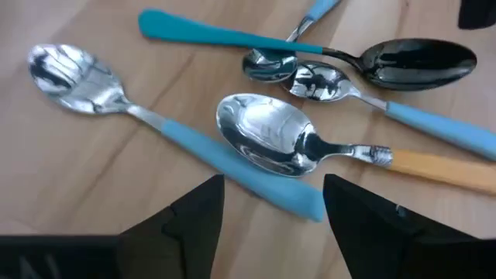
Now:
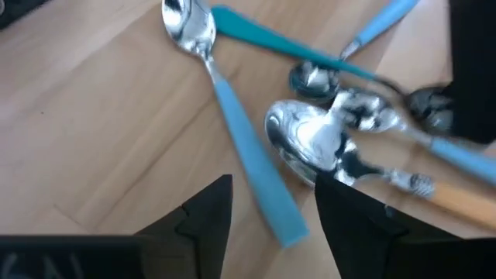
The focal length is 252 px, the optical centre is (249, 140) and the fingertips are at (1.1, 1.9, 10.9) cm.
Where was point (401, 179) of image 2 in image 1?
[361, 153]
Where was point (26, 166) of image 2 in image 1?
out of view
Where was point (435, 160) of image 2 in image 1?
[393, 123]
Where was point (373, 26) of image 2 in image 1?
[324, 0]
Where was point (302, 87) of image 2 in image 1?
[257, 73]
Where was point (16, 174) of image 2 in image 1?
out of view
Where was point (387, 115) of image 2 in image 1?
[343, 84]
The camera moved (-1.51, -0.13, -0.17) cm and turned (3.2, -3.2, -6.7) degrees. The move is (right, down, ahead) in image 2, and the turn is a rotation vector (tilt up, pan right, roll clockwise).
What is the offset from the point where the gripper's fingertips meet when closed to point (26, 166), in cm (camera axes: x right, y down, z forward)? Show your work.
Match in image 1: out of view, so can't triangulate
Depth ≈ 11.1 cm
Right of the camera ≈ -10.0 cm
Down from the camera ≈ 1.1 cm
Offset = (right, down, depth) − fingertips = (-10.0, 1.1, 11.1) − (1.1, 1.9, 10.9) = (-11.1, -0.8, 0.2) cm
If I closed now, would that point be between the fingertips? no
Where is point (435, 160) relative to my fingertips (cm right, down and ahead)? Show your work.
Match in image 1: (393, 123)
Lens distortion: small
Corrected for the turn = (393, 123) rotated by (-3.2, 3.2, 6.7) degrees = (412, 155)
Parallax in x = 412 − 435 = -23 px
Pixels from centre = 412 − 249 = 163 px
Depth = (focal length × move right − pixels from centre × move ahead) ÷ parallax = (252 × (-1.51) − 163 × (-0.17)) ÷ (-23) = (-380.52 − (-27.71)) ÷ (-23) = -352.81 ÷ (-23) = 15.3 cm
Right of the camera = (x − centre x) × depth ÷ focal length = (435 − 249) × 15.3 ÷ 252 = 11.3 cm
Down from the camera = (y − centre y) × depth ÷ focal length = (160 − 140) × 15.3 ÷ 252 = 1.2 cm
Offset = (right, down, depth) − fingertips = (11.3, 1.2, 15.3) − (1.1, 1.9, 10.9) = (10.2, -0.7, 4.4) cm
If I closed now, would that point be between the fingertips? no
